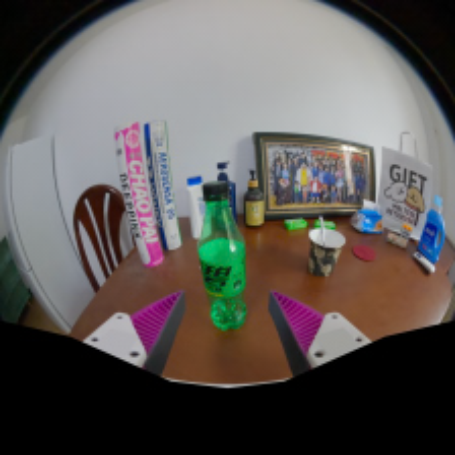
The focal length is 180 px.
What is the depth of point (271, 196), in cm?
68.7
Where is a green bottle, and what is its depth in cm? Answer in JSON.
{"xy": [220, 244], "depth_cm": 21.3}
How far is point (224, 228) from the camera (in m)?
0.215
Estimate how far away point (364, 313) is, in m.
0.247
